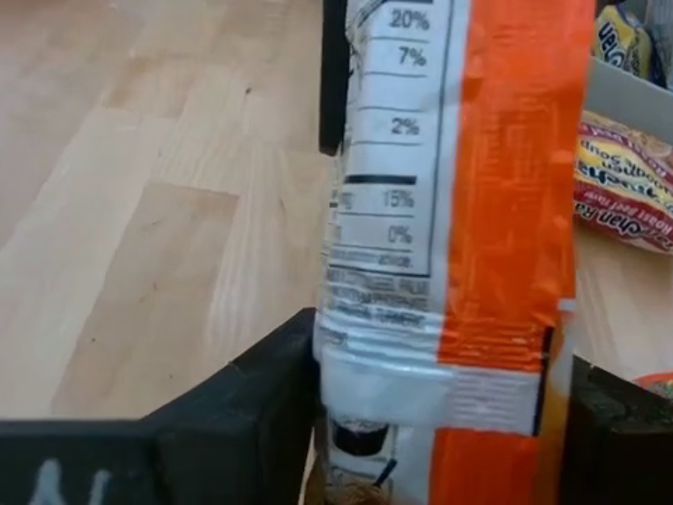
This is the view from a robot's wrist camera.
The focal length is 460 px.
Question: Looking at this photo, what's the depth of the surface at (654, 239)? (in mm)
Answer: 260 mm

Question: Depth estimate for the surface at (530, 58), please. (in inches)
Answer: 2.5 in

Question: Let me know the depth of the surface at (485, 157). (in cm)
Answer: 6.4 cm

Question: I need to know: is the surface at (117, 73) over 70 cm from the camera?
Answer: No

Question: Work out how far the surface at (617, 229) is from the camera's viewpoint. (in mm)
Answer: 266 mm

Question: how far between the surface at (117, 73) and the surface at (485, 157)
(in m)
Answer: 0.289 m

